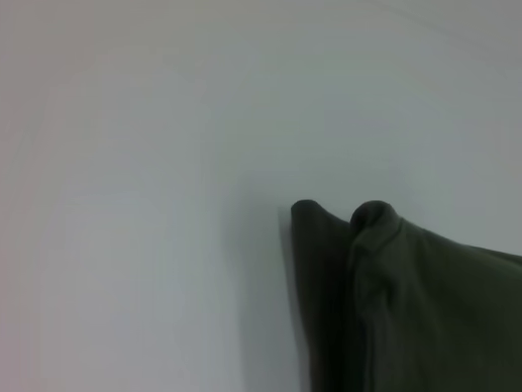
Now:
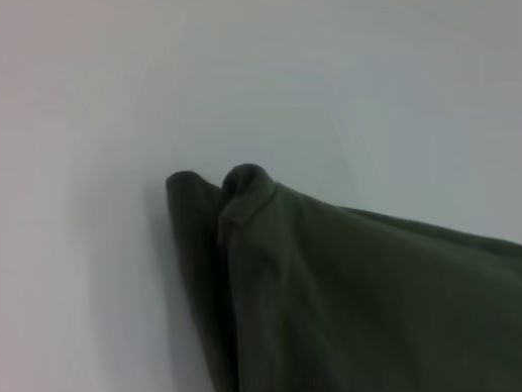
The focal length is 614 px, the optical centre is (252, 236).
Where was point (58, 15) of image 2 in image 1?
[201, 78]
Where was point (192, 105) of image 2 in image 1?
[313, 150]
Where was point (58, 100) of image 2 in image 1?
[206, 149]
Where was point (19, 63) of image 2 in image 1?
[174, 119]
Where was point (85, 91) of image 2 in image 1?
[226, 141]
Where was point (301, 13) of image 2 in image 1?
[402, 64]
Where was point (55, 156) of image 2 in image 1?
[206, 196]
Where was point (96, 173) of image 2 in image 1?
[239, 211]
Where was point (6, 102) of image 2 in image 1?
[167, 152]
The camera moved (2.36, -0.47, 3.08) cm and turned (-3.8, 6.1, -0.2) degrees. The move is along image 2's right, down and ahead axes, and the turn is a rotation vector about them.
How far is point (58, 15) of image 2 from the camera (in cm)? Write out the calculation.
Same point in image 1: (201, 78)
Lens distortion: small
Without the rotation = (201, 78) rotated by (3.8, -6.1, 0.2) degrees = (133, 31)
Parallax in x = 133 - 58 = 75 px
Pixels from centre = 133 - 252 = -119 px
Depth = (focal length * move right - pixels from centre * move ahead) / parallax = (614 * 2.36 - (-119) * 3.08) / 75 = (1449.04 - (-366.52)) / 75 = 1815.56 / 75 = 24.2 cm
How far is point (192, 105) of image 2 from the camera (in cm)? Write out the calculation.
Same point in image 1: (313, 150)
Lens distortion: small
Without the rotation = (313, 150) rotated by (3.8, -6.1, 0.2) degrees = (248, 109)
Parallax in x = 248 - 192 = 56 px
Pixels from centre = 248 - 252 = -4 px
Depth = (focal length * move right - pixels from centre * move ahead) / parallax = (614 * 2.36 - (-4) * 3.08) / 56 = (1449.04 - (-12.32)) / 56 = 1461.36 / 56 = 26.1 cm
